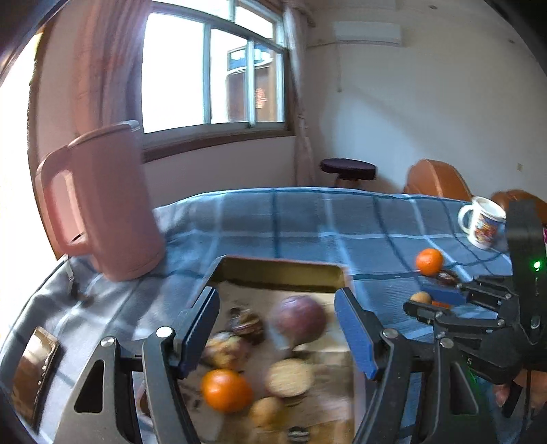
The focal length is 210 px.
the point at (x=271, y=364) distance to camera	167 mm.
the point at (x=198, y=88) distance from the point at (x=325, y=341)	1556 mm.
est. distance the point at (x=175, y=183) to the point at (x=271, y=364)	1179 mm.
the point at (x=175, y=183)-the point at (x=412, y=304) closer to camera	The point at (x=412, y=304).
